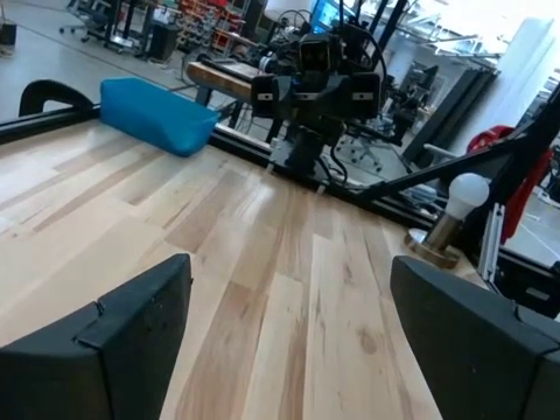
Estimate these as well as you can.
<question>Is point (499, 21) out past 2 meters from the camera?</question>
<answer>Yes</answer>
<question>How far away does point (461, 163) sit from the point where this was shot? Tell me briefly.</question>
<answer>I'd estimate 0.763 meters.</answer>
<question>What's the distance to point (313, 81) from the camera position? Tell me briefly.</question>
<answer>Point (313, 81) sits about 0.557 meters away.</answer>
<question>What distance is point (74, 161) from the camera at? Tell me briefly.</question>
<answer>Close to 0.449 meters.</answer>
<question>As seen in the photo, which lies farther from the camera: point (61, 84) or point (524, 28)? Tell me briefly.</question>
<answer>It's point (524, 28).</answer>
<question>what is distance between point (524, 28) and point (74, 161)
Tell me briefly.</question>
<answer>3.741 meters</answer>
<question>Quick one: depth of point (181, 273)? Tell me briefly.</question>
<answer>Depth: 0.093 meters.</answer>
